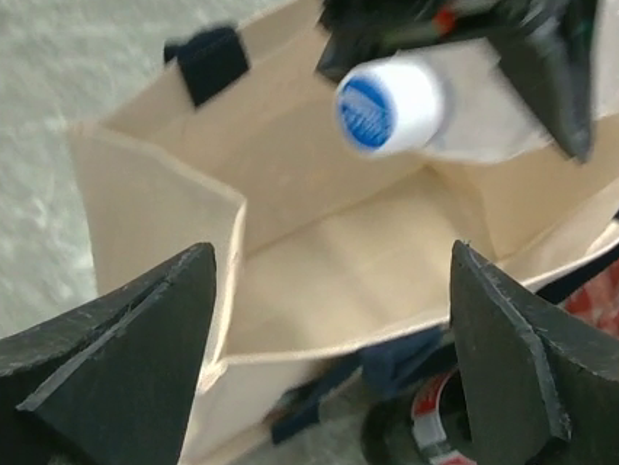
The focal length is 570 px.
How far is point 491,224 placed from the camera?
1.700 ft

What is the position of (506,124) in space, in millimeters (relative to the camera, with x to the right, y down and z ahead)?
(71, -39, 198)

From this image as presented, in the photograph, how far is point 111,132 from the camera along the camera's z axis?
0.229 meters

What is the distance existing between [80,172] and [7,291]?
0.244 meters

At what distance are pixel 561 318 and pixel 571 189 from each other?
1.185ft

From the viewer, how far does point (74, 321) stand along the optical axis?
97 millimetres

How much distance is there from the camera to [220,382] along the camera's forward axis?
0.218 m

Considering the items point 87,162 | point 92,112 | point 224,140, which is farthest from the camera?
point 92,112

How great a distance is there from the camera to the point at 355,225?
0.526 meters

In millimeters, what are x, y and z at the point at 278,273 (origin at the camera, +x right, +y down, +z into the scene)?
(-26, 34, 490)

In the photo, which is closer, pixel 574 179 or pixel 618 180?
pixel 618 180

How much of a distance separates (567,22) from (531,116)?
3.4 cm

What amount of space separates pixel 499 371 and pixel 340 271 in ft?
1.339

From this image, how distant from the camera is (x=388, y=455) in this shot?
1.335ft

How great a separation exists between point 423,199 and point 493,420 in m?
0.461

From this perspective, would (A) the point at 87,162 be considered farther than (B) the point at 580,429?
Yes

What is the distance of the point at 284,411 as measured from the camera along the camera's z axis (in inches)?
14.26

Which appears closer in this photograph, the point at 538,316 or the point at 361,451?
the point at 538,316

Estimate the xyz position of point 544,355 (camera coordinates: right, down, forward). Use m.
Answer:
(0.032, 0.017, 0.078)

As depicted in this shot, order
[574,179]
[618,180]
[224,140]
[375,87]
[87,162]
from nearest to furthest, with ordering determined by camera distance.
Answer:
[375,87]
[87,162]
[224,140]
[618,180]
[574,179]

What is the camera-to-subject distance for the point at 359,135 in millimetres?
186

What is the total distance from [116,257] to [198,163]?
6.4 cm

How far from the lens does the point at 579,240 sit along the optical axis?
326mm
